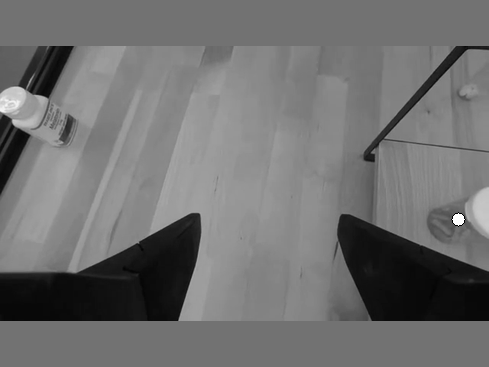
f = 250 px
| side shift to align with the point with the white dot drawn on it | 17.7cm to the right |
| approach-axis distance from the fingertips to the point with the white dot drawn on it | 9.7cm |
